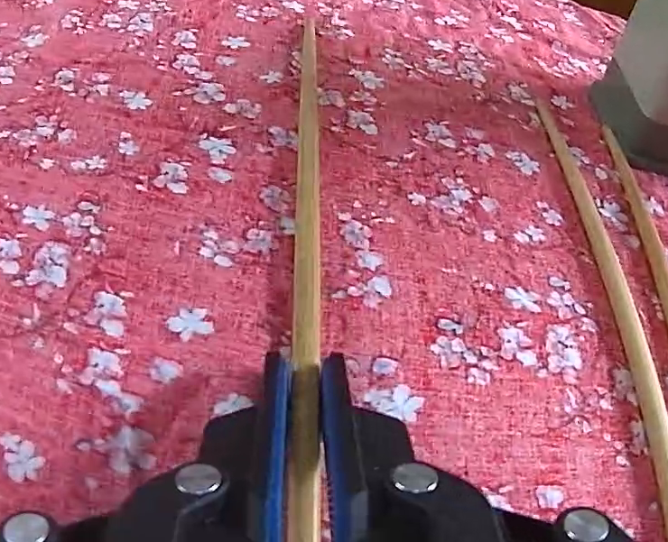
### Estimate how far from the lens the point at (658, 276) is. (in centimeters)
Around 16.9 centimeters.

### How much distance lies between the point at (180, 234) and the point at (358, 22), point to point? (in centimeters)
Around 14.6 centimeters.

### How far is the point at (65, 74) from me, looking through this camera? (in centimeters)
Around 19.1 centimeters.

